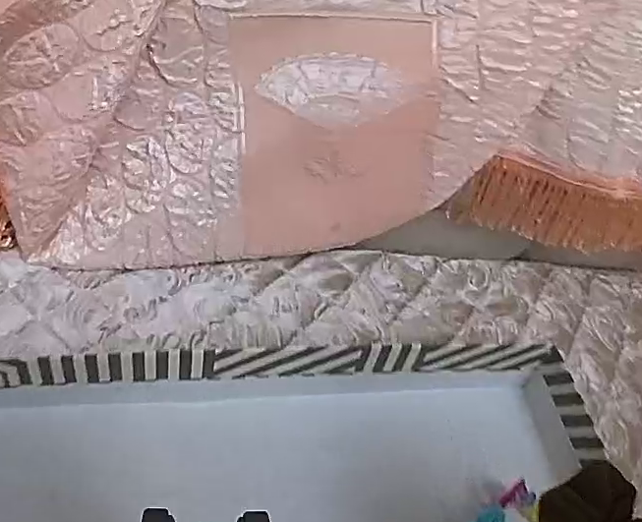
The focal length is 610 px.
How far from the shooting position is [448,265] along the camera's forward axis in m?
0.40

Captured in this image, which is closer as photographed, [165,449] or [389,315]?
[165,449]

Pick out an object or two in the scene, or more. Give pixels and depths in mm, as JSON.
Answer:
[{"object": "striped-rim white tray", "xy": [209, 368], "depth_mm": 261}, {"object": "peach fringed blanket", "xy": [357, 21], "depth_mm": 289}]

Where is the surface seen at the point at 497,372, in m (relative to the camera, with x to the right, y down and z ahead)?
(0.096, 0.055, 0.311)

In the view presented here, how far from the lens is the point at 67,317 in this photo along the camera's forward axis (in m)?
0.30

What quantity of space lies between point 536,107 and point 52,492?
309 mm

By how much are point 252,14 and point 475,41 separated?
0.361ft

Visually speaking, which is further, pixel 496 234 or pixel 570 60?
pixel 496 234

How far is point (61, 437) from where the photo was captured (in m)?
0.24

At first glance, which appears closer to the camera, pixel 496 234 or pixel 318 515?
pixel 318 515

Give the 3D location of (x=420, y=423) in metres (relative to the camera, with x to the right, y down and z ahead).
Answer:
(0.051, 0.079, 0.294)

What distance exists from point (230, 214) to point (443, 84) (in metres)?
0.13

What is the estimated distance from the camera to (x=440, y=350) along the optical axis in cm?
29.1

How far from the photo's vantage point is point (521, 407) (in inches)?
12.44

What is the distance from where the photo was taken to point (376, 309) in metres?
0.36

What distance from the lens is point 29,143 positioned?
0.29 meters

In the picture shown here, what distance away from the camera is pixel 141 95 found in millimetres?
301

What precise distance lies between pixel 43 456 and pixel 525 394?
0.25m
